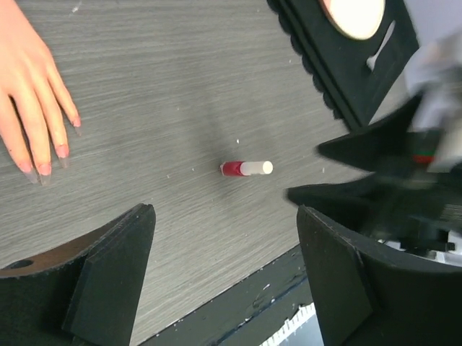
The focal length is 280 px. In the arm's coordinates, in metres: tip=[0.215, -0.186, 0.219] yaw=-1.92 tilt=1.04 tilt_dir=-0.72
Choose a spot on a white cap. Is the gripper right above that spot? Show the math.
White cap: pixel (262, 167)
Where the gripper would land: (130, 198)
Offset right in the image ≈ 0.120 m
Offset up in the image ≈ 0.035 m
Image right, in the arm's axes = (cos(yaw), sin(yaw)) = (cos(-1.92), sin(-1.92)) = (-0.342, -0.940)
Image up, in the arm's axes = (-sin(yaw), cos(yaw)) = (0.940, -0.342)
Move = offset right × image right + offset up × image up = 0.120 × (-0.342, -0.940) + 0.035 × (0.940, -0.342) = (-0.008, -0.125) m
Target = tip + move = (0.215, -0.186) + (-0.008, -0.125) = (0.207, -0.311) m
Length of the move = √((-0.008)² + (-0.125)²) = 0.125 m
Lined up (within 0.02 m)? 0.125 ≥ 0.02, so no
